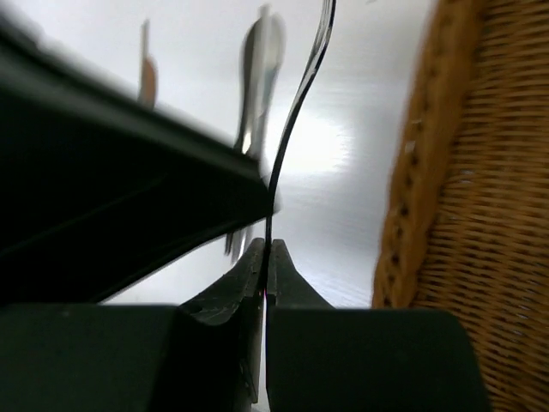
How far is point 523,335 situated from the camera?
209 millimetres

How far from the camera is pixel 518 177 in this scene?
20.2cm

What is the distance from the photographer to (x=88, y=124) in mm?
78

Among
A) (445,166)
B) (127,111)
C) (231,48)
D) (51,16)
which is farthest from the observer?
(51,16)

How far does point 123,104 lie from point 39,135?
2.0 cm

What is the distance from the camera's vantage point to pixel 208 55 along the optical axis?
322mm

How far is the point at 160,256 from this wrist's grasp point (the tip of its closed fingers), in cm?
6.0

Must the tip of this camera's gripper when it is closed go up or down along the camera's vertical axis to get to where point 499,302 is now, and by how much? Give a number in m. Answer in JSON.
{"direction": "down", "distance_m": 0.044}

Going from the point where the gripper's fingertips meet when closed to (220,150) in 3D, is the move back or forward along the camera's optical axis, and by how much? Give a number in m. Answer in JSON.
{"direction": "back", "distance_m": 0.051}

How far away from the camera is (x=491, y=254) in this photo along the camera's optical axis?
212 mm

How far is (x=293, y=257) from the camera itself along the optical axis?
293 mm

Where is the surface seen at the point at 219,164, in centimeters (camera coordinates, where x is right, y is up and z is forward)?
(-1.8, 1.1, 9.6)

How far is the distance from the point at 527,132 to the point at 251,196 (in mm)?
185

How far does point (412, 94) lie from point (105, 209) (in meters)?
0.159

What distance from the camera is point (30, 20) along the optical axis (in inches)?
18.70

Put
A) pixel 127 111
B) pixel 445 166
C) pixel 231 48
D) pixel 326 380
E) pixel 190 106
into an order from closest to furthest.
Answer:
pixel 326 380
pixel 127 111
pixel 445 166
pixel 231 48
pixel 190 106

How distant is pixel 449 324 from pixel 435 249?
215mm

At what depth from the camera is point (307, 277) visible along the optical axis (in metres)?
0.287

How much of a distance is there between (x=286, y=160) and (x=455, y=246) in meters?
0.145

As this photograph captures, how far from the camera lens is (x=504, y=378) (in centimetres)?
21.5

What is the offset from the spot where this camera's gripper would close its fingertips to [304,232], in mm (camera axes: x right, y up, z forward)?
(25, -5, 136)

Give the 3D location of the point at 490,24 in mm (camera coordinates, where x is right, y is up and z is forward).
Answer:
(125, 108, 200)

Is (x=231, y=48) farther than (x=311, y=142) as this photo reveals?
Yes

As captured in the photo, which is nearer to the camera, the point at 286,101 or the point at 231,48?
the point at 286,101

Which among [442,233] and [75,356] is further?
[442,233]

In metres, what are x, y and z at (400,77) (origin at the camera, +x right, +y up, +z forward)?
(0.084, 0.090, 0.238)

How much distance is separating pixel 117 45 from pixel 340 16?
27.2cm
